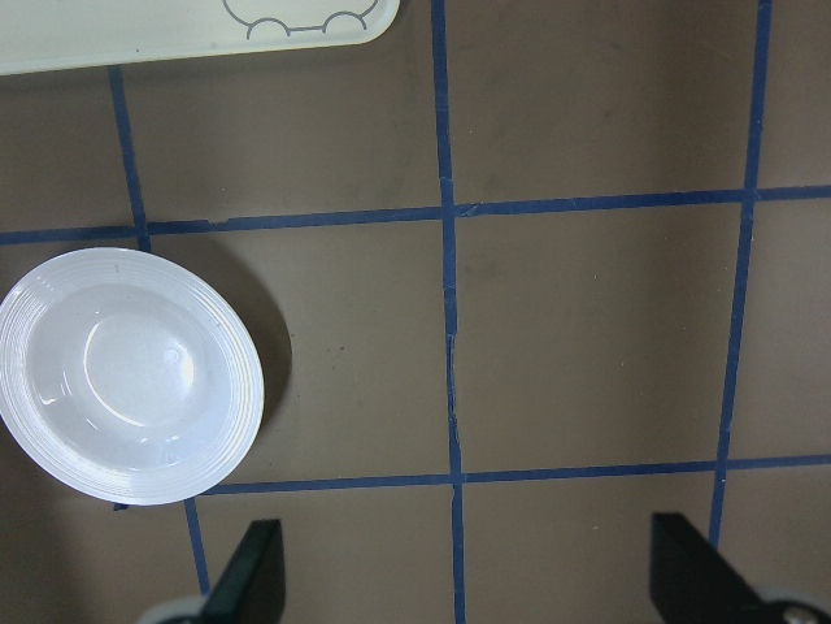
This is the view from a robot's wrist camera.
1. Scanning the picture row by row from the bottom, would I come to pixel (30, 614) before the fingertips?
Yes.
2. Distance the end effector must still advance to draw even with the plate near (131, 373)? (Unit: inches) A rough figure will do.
Roughly 14 in ahead of the tips.
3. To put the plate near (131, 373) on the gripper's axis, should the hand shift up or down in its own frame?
To aim directly at the plate near (131, 373), the end effector must shift, in its own frame, down.
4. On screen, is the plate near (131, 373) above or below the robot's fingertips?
The plate near (131, 373) appears above the robot's fingertips in the picture.
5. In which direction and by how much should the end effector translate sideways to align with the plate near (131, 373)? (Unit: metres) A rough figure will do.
0.25 m to the left to line up with the plate near (131, 373).
